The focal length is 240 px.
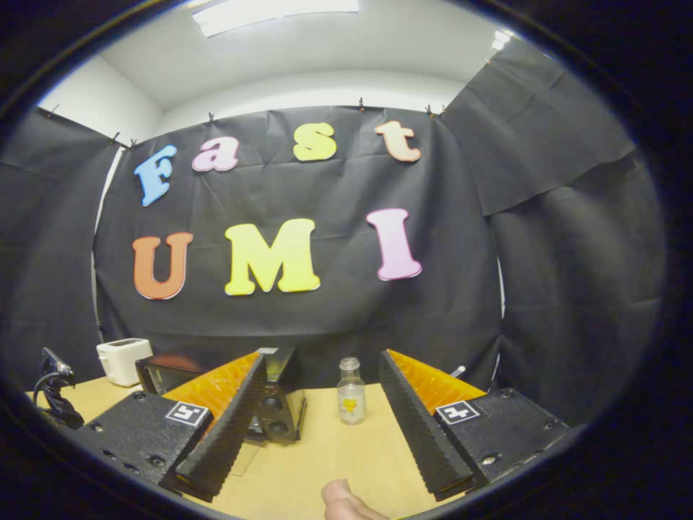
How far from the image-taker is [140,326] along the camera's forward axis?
0.614 m

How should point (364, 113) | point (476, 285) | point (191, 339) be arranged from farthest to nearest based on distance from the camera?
point (364, 113)
point (476, 285)
point (191, 339)

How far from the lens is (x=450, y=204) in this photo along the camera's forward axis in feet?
2.876

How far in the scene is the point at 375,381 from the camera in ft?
2.388

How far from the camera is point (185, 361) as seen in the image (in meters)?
0.375

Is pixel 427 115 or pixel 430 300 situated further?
pixel 427 115

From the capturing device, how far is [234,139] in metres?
0.873

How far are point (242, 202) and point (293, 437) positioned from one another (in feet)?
2.920

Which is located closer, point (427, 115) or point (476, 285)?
point (476, 285)

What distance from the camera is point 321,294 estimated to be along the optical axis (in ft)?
2.578

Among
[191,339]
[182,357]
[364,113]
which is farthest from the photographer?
[364,113]

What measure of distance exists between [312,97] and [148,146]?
968 mm

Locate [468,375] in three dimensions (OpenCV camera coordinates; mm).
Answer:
(517, 520, 741)

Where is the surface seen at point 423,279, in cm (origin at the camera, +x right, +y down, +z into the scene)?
(28.4, 7.8, 81.9)

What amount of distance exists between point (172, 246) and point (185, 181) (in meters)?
0.343

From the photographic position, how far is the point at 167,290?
2.290 feet

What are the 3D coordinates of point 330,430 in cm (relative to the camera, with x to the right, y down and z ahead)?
(-2.1, 42.3, 37.9)

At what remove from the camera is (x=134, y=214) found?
0.680 meters

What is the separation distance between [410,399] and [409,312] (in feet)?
2.445

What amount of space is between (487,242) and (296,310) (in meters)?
0.805

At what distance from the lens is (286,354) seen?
502 millimetres

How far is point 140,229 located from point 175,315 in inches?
17.71

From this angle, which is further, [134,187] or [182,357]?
[134,187]
